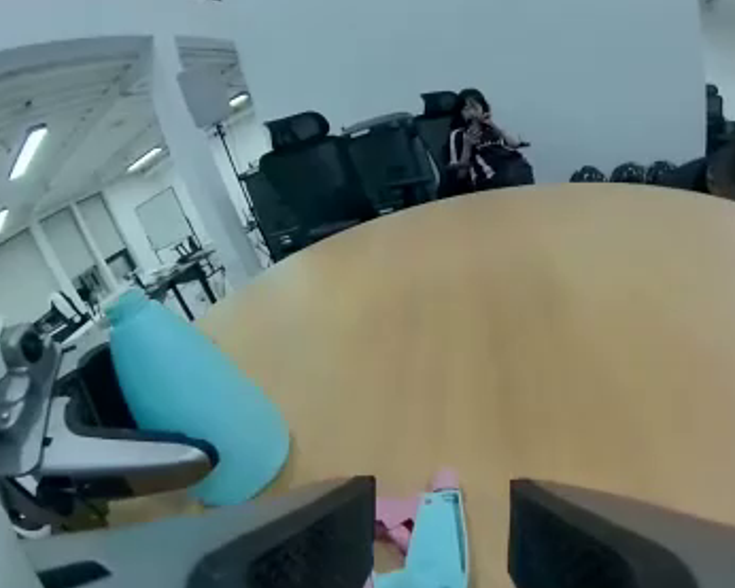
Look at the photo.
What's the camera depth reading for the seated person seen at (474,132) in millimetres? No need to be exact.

about 1814 millimetres

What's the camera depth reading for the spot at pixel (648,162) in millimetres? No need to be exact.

about 1813 millimetres

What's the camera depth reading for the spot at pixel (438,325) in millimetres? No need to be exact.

about 286 millimetres

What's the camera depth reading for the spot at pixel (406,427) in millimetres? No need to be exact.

about 195 millimetres

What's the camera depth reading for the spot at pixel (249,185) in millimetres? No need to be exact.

about 2397 millimetres

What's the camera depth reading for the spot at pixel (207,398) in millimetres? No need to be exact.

about 173 millimetres

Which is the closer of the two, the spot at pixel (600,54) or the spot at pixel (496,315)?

the spot at pixel (496,315)

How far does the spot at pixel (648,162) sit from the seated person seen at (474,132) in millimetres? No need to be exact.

about 1476 millimetres

